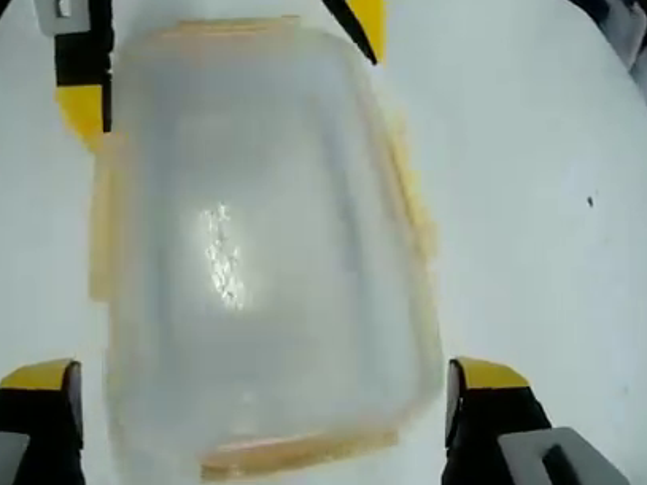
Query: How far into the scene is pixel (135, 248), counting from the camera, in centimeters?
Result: 15.8 centimeters
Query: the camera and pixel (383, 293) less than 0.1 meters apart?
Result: No
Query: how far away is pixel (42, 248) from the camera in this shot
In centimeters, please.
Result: 14.3 centimeters
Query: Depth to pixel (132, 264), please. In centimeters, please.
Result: 15.5 centimeters
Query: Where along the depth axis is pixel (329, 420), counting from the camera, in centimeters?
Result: 16.0 centimeters
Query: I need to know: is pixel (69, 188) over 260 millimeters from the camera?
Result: No
